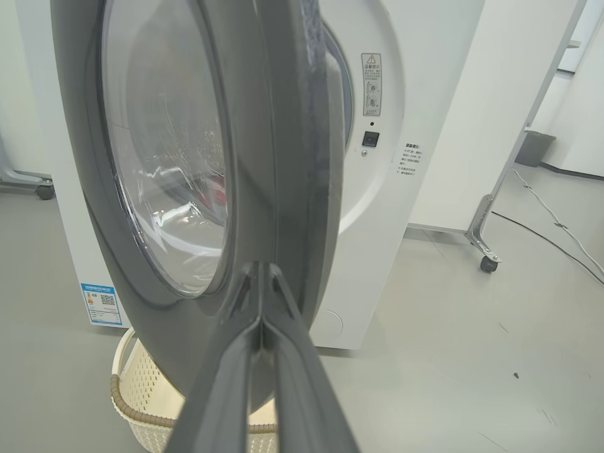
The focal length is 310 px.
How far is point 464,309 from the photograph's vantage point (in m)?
0.951

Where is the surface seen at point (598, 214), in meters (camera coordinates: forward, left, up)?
(2.084, -1.860, 0.077)

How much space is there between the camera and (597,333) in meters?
0.955

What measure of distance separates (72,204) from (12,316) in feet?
1.269

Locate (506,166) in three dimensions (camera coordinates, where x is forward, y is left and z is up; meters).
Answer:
(1.156, -0.708, 0.207)

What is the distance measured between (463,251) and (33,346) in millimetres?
1412

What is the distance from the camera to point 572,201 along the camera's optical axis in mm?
2258

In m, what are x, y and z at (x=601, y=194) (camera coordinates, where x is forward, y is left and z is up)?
(2.597, -2.338, 0.254)

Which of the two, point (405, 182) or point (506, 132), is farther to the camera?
point (506, 132)

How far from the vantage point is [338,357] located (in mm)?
691

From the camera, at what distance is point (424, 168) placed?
0.490 m

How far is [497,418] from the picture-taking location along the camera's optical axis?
0.630m

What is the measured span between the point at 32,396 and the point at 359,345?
2.083ft

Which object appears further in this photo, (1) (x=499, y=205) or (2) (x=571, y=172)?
(2) (x=571, y=172)

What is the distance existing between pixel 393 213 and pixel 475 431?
1.505 ft

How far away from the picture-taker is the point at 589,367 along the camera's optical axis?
32.21 inches

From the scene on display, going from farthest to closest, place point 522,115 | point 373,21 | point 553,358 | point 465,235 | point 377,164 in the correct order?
point 465,235 → point 522,115 → point 553,358 → point 377,164 → point 373,21

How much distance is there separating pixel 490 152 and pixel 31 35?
1.246 metres

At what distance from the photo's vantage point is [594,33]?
8.788ft

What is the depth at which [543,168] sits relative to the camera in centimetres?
310.9

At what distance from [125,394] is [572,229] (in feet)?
7.066

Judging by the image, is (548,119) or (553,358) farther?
(548,119)

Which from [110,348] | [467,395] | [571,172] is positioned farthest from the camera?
[571,172]
